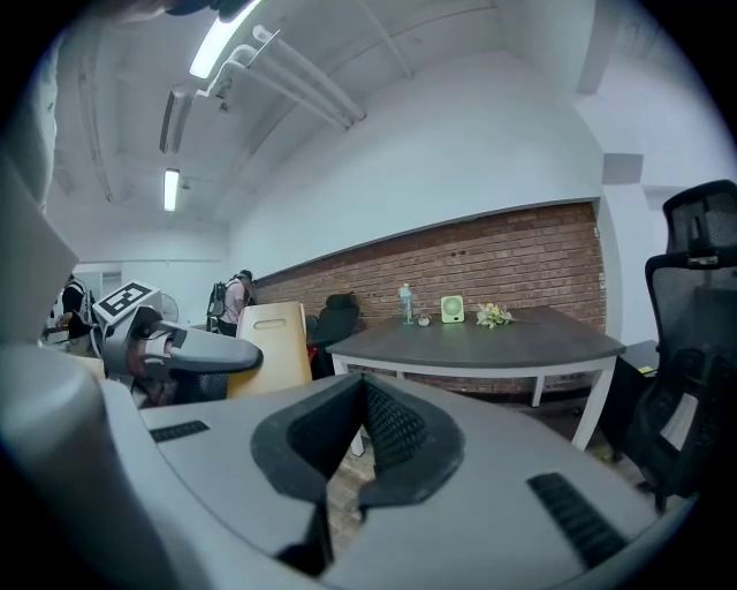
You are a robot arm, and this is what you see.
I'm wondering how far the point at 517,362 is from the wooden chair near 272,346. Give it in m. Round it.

0.6

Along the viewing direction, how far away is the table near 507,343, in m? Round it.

0.5

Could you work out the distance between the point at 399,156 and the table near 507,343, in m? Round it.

1.5

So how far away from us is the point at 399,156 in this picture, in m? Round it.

1.2

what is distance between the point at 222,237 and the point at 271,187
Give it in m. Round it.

2.3

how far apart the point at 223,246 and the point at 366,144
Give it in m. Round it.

4.1

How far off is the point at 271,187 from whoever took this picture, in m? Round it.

2.4

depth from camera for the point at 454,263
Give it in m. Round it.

1.2

